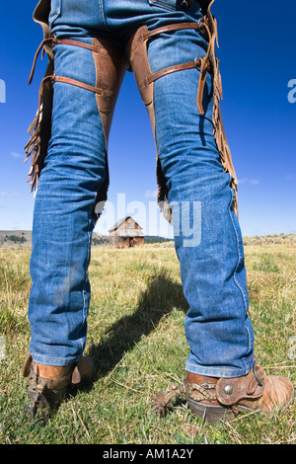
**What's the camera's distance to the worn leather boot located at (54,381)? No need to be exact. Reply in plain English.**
Its depth is about 29 inches.

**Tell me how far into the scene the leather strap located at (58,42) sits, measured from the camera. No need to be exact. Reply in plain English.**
I'd estimate 34 inches.

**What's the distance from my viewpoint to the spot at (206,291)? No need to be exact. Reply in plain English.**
Approximately 28 inches.

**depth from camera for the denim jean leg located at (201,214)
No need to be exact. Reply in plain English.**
That's 29 inches.

